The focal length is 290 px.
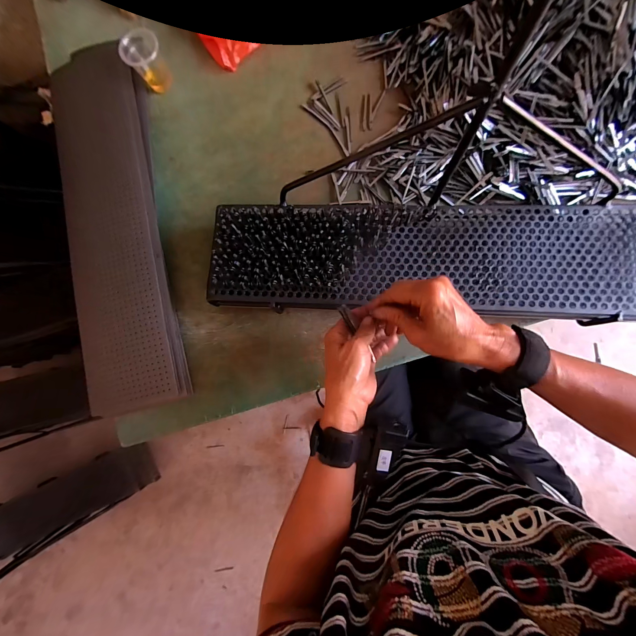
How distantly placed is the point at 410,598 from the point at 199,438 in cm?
97.5

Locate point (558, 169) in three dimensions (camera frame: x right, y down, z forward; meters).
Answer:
(0.337, -0.208, 0.402)

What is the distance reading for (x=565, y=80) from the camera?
1.247 feet

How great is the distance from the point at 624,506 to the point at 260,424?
110.7 centimetres

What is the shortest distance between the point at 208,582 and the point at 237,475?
0.338 metres

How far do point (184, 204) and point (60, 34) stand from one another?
0.469 metres

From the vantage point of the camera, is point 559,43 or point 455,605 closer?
point 455,605

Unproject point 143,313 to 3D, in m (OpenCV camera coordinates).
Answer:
(-0.268, -0.007, 0.441)

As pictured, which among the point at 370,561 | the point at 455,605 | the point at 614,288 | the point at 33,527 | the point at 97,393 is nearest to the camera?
the point at 455,605

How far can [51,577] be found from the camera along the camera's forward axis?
37.67 inches

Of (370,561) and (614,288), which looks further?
(614,288)

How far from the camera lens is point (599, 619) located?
16.4 centimetres

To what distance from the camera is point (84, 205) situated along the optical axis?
1.526ft

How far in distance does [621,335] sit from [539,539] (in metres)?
1.026

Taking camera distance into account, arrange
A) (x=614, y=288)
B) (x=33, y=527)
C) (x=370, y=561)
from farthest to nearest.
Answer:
(x=33, y=527) → (x=614, y=288) → (x=370, y=561)

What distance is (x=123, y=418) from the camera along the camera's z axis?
43.9 centimetres

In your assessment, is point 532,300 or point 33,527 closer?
point 532,300

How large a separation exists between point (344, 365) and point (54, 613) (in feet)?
4.785

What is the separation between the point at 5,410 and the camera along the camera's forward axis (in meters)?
0.954

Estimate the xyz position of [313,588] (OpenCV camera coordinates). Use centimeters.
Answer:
(-0.4, 24.8, 26.3)

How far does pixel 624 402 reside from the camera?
23.5 cm

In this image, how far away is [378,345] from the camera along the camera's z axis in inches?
14.21

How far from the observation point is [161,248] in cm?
47.0
